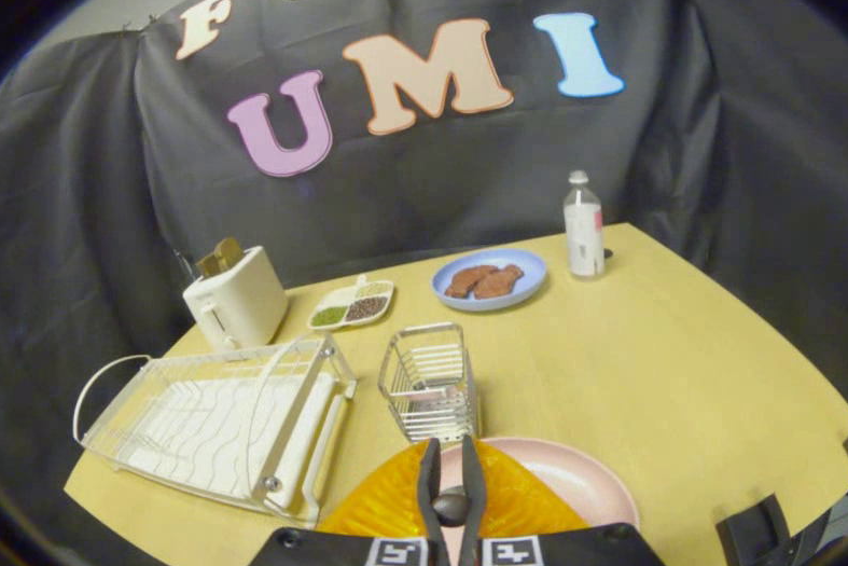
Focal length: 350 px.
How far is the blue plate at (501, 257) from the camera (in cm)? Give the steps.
True span: about 20.3 cm
Edges: (436, 292), (545, 268)
Span in pixels = sqrt((545 - 436)^2 + (292 - 268)^2) = 112 px
Distance from the camera = focal length * true span / span in pixels = 350 * 20.3 / 112 = 63.4 cm
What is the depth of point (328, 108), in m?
0.71
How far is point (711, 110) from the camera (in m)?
0.59
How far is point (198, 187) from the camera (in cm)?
80.2
